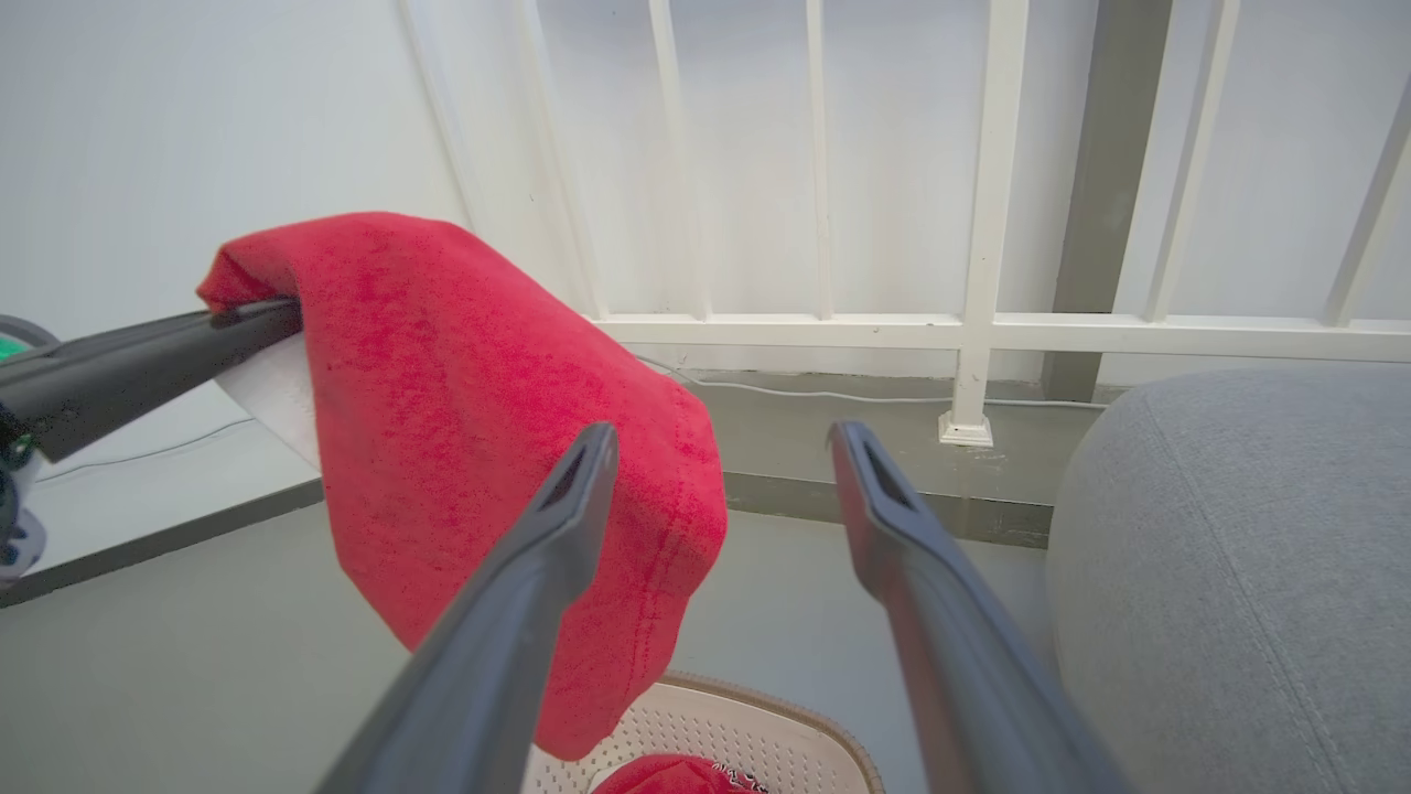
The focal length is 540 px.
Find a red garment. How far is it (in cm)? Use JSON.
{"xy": [467, 373], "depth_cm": 14.9}
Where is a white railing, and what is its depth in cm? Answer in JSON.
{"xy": [987, 329], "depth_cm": 70.8}
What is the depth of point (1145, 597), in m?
0.316
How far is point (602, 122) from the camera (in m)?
0.987
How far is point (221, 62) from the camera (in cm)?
70.1
